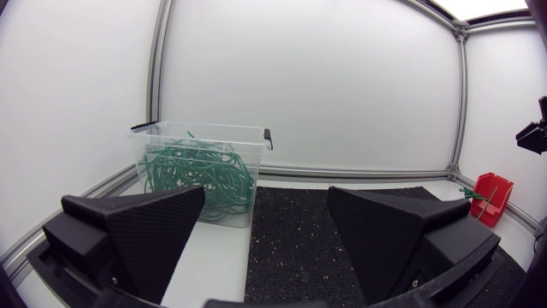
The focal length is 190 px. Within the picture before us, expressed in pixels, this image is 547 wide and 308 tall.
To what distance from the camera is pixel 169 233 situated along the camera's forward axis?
0.222ft

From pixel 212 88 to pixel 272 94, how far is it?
19.4 centimetres

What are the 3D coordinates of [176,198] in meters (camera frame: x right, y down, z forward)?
(-0.038, 0.025, 0.074)

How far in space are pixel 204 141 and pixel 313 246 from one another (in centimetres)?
25.3

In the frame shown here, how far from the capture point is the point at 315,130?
620 millimetres

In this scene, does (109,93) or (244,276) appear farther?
(109,93)

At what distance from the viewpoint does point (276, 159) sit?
0.640 meters

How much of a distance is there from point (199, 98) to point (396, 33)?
775mm

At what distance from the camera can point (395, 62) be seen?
0.568 meters

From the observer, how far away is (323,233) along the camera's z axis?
325 millimetres

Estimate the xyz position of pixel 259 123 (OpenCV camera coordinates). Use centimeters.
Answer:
(-2.0, -5.0, 61.6)

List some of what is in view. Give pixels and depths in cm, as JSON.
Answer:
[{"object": "bin", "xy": [197, 131], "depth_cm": 46.9}]

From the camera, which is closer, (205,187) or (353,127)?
(205,187)

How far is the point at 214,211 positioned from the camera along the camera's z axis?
341 mm

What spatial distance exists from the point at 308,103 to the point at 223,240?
47.1 cm

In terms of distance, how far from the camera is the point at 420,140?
63.0cm

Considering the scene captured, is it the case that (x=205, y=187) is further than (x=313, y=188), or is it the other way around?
(x=313, y=188)

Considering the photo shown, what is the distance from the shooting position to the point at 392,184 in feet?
1.968
